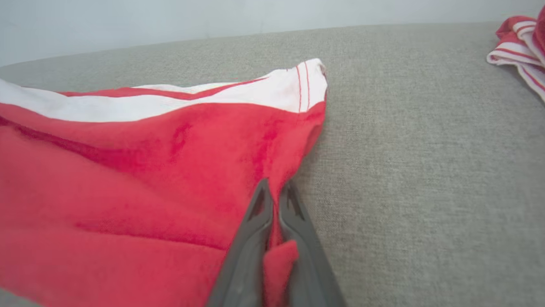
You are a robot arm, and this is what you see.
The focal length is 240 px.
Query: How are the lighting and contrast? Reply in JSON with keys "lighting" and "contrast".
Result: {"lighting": "bright", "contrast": "low, slightly hazy"}
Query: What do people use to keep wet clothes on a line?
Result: Clothes pegs
Query: Quick one: depth of the red garment at 119,179? Use centimeters. A rough figure will do. Return JSON.
Result: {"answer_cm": 15}
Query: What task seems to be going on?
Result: Handling or folding fabric
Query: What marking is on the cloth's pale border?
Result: The white border has thin red stripes near its corner.
